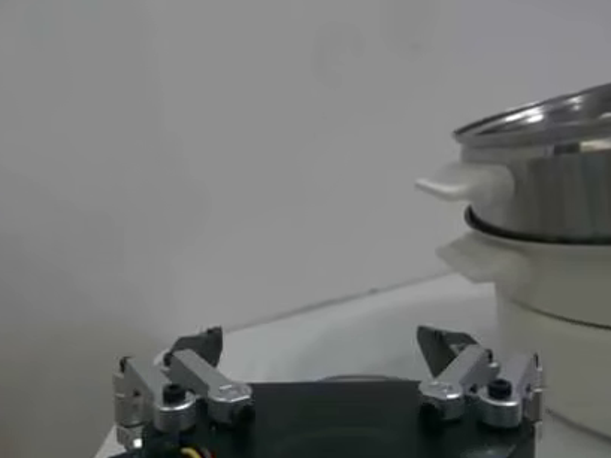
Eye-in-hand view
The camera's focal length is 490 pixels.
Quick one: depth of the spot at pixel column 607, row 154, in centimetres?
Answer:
27.1cm, roughly.
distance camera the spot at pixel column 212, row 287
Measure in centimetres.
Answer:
70.9cm or so.
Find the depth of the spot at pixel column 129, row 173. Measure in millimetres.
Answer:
The depth is 668mm.
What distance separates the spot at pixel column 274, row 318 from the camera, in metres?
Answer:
It's 0.723m away.
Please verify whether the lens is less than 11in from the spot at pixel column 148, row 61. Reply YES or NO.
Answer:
NO
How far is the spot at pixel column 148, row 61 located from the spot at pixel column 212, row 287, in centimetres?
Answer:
That's roughly 32.1cm.
